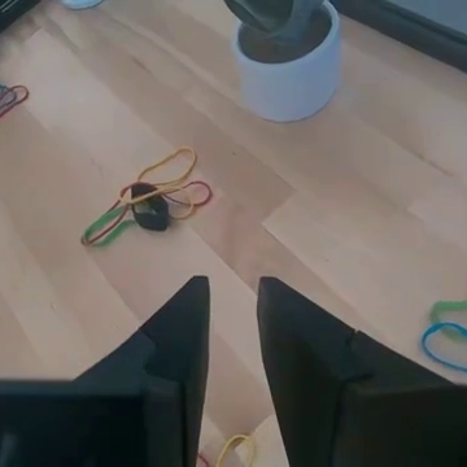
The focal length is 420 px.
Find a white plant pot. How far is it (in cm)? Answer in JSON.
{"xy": [289, 88], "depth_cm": 38.6}
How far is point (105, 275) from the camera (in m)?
0.407
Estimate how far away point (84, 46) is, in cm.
57.3
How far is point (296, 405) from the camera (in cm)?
8.0
